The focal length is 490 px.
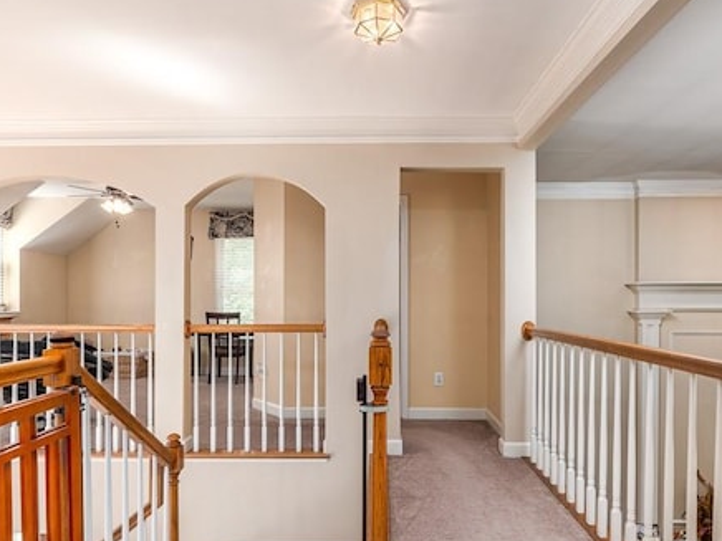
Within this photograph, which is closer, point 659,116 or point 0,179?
point 659,116

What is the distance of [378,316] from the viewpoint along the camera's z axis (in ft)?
11.3

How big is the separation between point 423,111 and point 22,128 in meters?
2.78

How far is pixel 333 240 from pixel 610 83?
1.91 metres

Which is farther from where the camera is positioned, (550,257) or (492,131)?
(550,257)

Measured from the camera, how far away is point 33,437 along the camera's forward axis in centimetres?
151

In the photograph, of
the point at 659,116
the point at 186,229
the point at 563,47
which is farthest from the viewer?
the point at 186,229

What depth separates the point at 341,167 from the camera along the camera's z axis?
351 centimetres

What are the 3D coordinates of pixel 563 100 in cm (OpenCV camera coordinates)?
(105, -87, 256)

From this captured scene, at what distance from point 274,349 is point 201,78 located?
2.64 m

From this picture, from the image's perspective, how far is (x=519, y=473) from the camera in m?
2.92

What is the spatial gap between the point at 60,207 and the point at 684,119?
286 inches

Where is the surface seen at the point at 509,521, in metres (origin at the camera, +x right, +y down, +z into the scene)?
(0.73, 1.23, 2.30)

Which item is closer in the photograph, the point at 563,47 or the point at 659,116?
the point at 563,47

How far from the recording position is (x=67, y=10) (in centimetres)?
223

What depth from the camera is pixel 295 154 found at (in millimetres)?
3543

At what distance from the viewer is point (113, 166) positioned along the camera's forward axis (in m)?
3.64

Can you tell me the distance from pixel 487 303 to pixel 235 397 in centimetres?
276

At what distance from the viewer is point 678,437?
442 cm

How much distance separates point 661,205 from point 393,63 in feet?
10.9

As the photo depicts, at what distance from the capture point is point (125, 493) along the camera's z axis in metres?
2.15

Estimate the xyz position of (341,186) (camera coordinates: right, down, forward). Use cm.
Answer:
(-13, -58, 351)

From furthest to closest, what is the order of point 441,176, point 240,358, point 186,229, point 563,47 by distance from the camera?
point 240,358
point 441,176
point 186,229
point 563,47
